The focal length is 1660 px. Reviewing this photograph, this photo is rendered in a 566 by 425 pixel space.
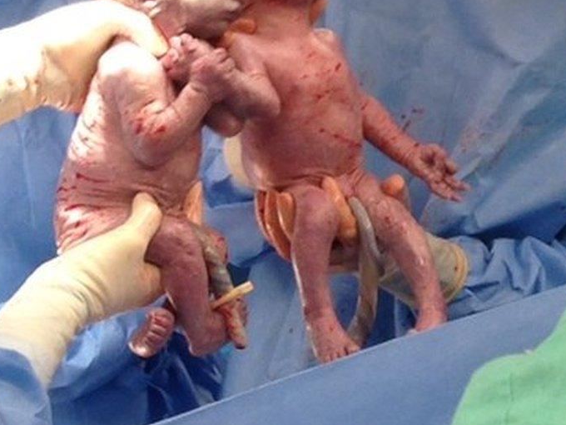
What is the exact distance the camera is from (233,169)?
7.90ft

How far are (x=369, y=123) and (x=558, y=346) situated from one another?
5.36 feet

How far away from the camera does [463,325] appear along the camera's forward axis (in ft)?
6.35

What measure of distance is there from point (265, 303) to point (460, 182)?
13.0 inches

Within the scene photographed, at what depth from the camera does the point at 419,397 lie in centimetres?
185

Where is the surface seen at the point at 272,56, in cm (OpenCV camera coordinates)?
(-1, -21, 220)

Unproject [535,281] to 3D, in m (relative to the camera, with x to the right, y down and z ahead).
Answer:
(0.36, 0.10, 2.36)

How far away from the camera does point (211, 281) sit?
2098 millimetres

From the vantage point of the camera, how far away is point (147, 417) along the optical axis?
2.24m

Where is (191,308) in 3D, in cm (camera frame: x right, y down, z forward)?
(-11, 12, 208)

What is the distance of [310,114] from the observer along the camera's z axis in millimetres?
2219

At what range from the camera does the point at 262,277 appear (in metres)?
2.37

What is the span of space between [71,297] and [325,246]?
384mm

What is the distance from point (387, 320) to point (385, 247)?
138mm

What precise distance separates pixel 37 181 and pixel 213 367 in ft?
1.24

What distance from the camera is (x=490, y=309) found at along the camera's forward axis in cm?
208

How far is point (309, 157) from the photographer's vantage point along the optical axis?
2227mm
